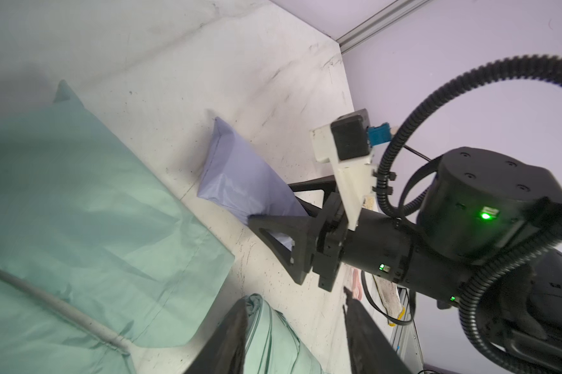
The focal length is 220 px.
The Euclidean distance from the gripper fingertips to the lilac fabric pouch seen at (241, 184) is 5.0 inches.
The fingertips would draw even with the mint green fabric sleeve seen at (99, 237) after a forward move of 2.2 inches.
With respect to the gripper tips, the lateral displacement of the mint green fabric sleeve seen at (99, 237) is 5.4 inches left.
